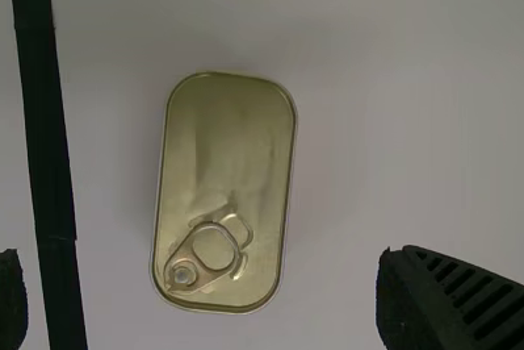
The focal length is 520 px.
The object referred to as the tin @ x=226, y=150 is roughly 100 mm long.
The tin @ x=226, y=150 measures 55 mm across.
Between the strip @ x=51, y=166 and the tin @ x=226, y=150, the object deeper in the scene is the strip.
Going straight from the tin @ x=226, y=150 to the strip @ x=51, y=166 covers 96 mm.
